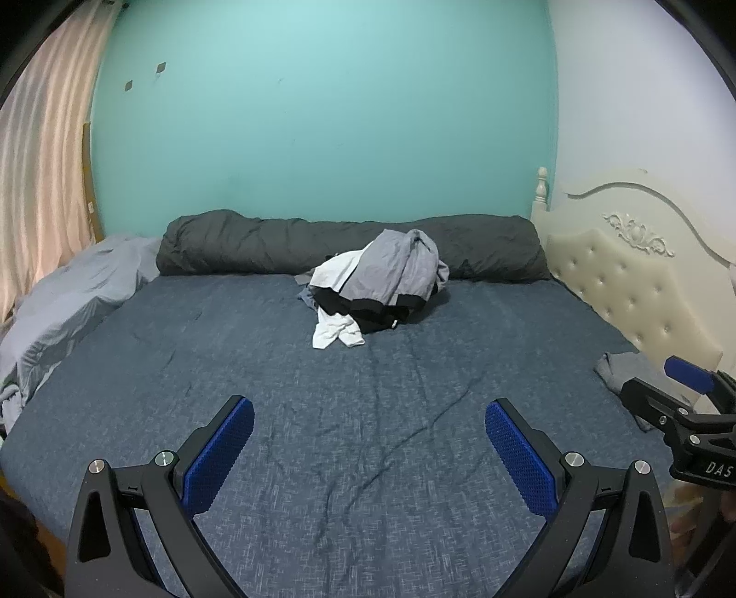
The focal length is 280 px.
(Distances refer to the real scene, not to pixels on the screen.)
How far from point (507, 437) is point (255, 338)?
0.62 meters

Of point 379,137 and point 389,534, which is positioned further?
point 379,137

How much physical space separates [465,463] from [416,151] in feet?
2.76

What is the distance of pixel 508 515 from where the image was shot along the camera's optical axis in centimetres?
30.4

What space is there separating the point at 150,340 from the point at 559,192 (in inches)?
52.23

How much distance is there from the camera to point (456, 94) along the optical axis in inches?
25.65

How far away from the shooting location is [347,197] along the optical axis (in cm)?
86.2

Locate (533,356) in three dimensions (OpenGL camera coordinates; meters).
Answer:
(0.416, -0.120, -0.601)

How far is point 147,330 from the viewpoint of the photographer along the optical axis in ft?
1.98

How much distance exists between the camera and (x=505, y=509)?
313mm

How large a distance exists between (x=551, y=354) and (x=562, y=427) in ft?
0.73

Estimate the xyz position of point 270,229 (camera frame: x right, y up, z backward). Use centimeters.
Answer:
(-29.3, 24.3, -80.4)

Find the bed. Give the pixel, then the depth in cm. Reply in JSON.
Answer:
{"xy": [368, 460], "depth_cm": 41.1}

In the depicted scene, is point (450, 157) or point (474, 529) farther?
point (450, 157)

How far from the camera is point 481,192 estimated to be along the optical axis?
83.9 cm

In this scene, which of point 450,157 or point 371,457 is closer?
point 371,457

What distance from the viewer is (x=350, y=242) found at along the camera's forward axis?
0.81 meters

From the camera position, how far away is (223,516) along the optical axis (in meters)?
0.30
